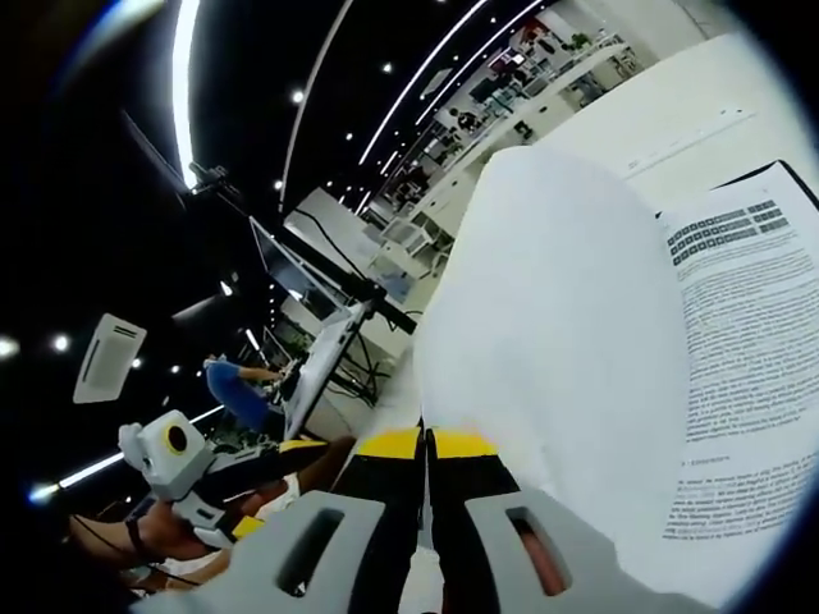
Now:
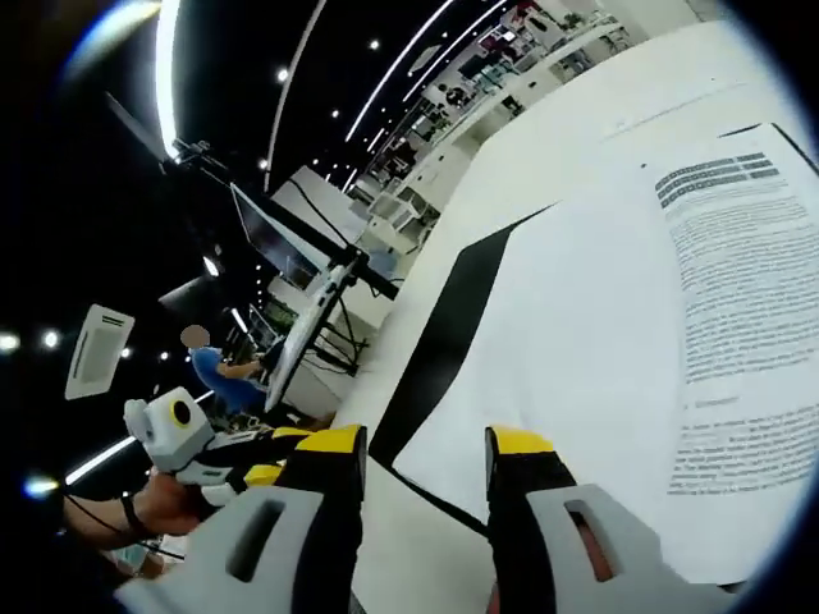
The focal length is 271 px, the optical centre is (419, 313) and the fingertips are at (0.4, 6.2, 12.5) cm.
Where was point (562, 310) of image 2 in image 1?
[572, 353]
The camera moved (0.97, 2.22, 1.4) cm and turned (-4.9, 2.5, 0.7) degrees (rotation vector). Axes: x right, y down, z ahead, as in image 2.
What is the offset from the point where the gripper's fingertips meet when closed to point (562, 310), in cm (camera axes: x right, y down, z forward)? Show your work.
Same point in image 1: (572, 353)
Lens distortion: too large to triangulate
Depth by eye ≈ 17.8 cm
Right of the camera ≈ 10.4 cm
Down from the camera ≈ -0.2 cm
From the fingertips = (right, down, depth) − fingertips = (10.4, -0.2, 17.8) − (0.4, 6.2, 12.5) = (10.0, -6.4, 5.3) cm
Would closing now pinch that exact spot? no
